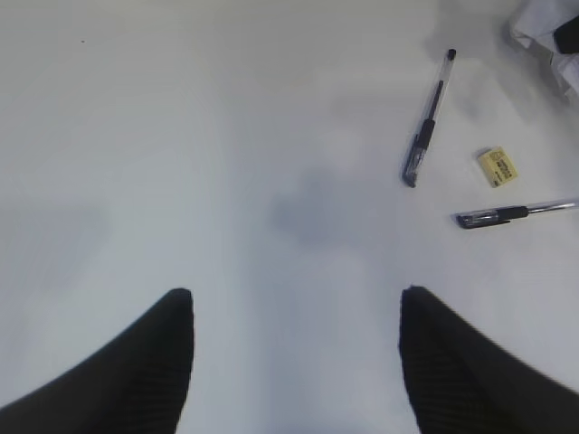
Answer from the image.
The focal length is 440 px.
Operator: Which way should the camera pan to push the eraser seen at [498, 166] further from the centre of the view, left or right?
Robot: left
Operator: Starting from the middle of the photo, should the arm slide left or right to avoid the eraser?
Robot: left
